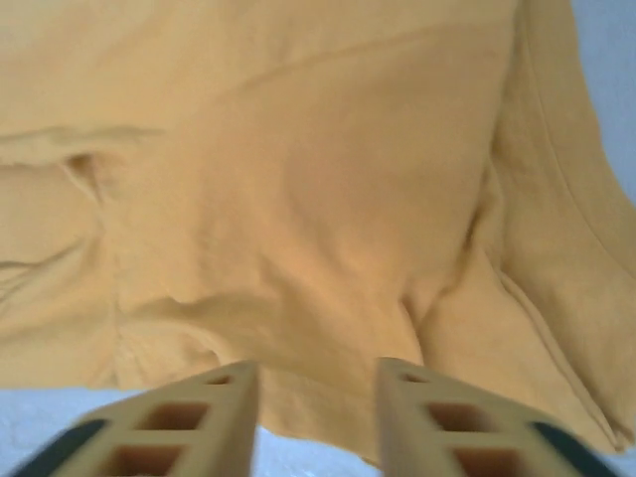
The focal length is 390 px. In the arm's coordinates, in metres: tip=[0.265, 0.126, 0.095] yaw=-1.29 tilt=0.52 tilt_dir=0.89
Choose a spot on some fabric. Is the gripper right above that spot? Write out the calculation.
Fabric: pixel (314, 189)
Where the gripper would land: (378, 303)
Offset right in the image ~ -0.029 m
Offset up in the image ~ 0.051 m
Image right, in the arm's axes = (cos(yaw), sin(yaw)) = (cos(-1.29), sin(-1.29)) = (0.277, -0.961)
Image up, in the arm's axes = (-sin(yaw), cos(yaw)) = (0.961, 0.277)
Move = offset right * image right + offset up * image up = -0.029 * (0.277, -0.961) + 0.051 * (0.961, 0.277) = (0.041, 0.042) m
Goal = tip + move = (0.265, 0.126) + (0.041, 0.042) = (0.306, 0.168) m
Length of the move = sqrt(0.041**2 + 0.042**2) = 0.059 m
Lined up (within 0.02 m)? 0.059 >= 0.02, so no
